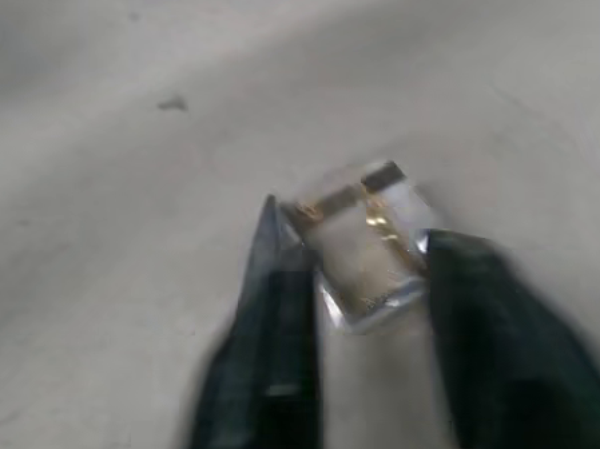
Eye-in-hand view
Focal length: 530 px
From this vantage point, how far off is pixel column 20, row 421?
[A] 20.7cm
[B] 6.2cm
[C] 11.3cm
C
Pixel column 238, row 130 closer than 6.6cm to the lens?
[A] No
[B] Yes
A
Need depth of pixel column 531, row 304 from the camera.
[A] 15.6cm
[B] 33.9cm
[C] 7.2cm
C
